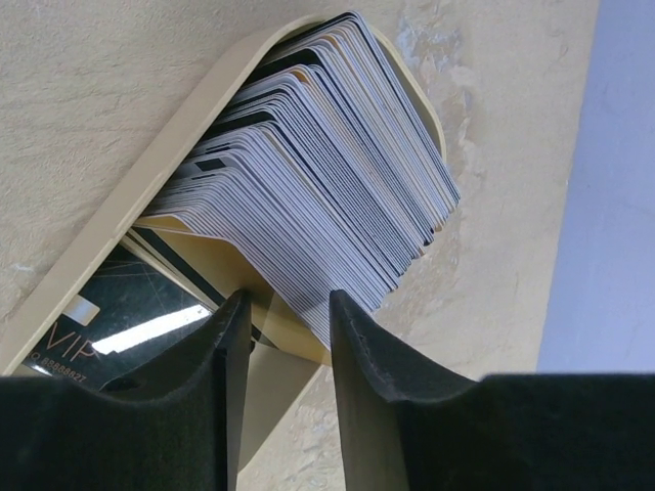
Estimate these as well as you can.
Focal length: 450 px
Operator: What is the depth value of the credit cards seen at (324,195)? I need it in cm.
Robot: About 14.5 centimeters from the camera.
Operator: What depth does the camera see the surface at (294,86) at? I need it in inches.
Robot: The depth is 5.2 inches.
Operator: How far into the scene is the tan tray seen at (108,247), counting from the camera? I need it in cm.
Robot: Depth: 13.0 centimeters.
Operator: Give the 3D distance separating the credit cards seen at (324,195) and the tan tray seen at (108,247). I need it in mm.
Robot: Around 69 millimeters, point to point.
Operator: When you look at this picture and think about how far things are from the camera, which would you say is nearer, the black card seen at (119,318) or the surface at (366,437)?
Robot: The surface at (366,437) sits closer.
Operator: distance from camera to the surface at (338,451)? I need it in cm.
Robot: It's about 27.3 centimeters away.
